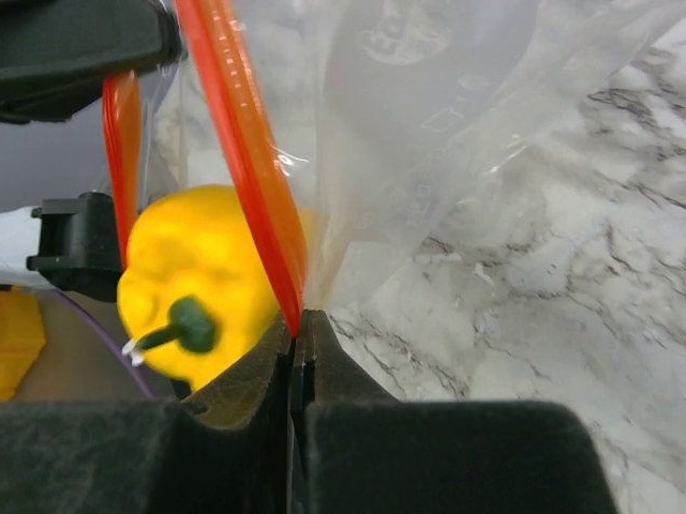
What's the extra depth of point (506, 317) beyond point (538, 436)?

26.3 centimetres

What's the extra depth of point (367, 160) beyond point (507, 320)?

6.7 centimetres

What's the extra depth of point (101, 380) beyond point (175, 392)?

8.8 centimetres

